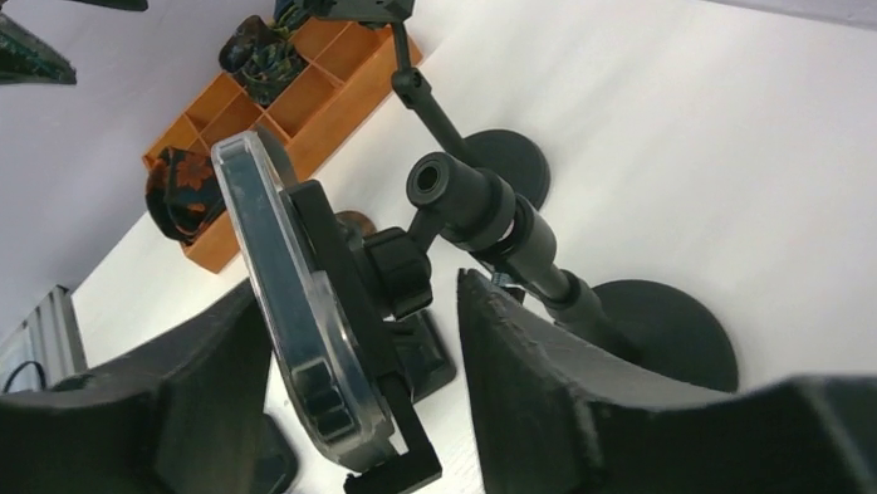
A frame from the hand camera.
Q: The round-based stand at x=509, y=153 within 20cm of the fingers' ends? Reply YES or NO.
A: NO
